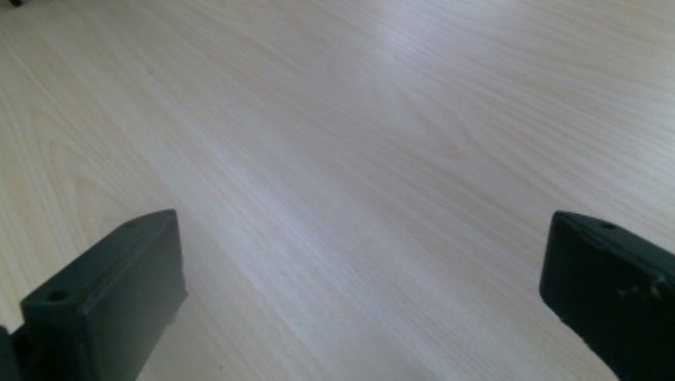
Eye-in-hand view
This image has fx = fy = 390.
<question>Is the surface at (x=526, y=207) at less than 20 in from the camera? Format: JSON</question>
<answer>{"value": true}</answer>
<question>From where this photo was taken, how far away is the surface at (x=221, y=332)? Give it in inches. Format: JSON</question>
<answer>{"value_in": 6.7}</answer>
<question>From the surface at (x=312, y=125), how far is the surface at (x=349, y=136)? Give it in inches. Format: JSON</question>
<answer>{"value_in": 1.0}</answer>
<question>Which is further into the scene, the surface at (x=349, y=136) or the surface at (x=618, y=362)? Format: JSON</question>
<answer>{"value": "surface at (x=349, y=136)"}</answer>
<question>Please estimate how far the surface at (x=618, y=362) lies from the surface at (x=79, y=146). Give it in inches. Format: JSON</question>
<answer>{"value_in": 11.0}</answer>
